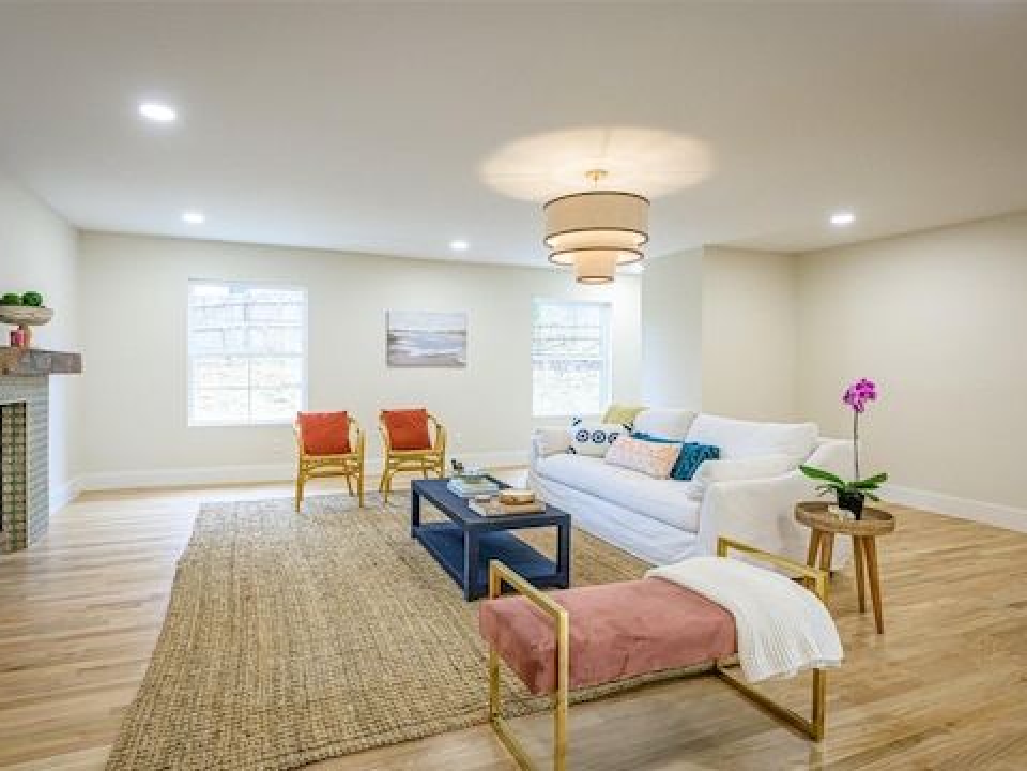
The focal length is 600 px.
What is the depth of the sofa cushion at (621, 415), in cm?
525.2
